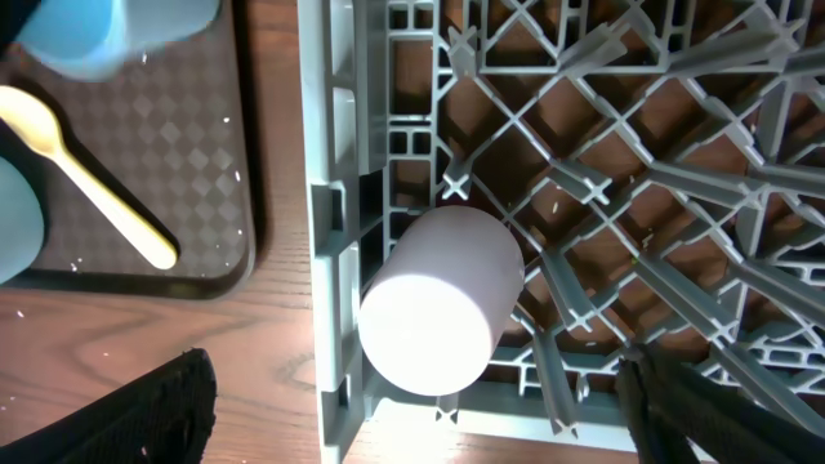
Give me the width of the pink-white cup at <438, 303>, please.
(a) 9 centimeters
(b) 6 centimeters
Answer: b
Between the pink-white cup at <438, 303> and the grey pegged rack at <645, 169>, which is at greater depth?
(a) the grey pegged rack
(b) the pink-white cup
Answer: a
